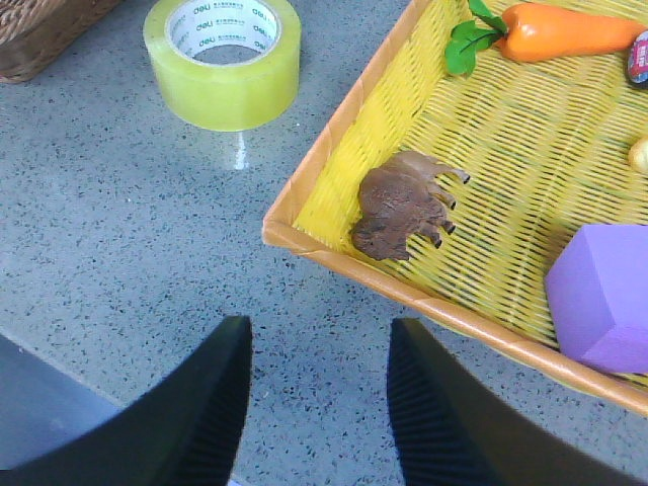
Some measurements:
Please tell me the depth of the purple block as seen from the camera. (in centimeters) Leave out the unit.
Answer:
24.3
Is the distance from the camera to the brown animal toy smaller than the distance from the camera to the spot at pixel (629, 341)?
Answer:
no
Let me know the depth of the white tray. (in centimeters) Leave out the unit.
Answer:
not in view
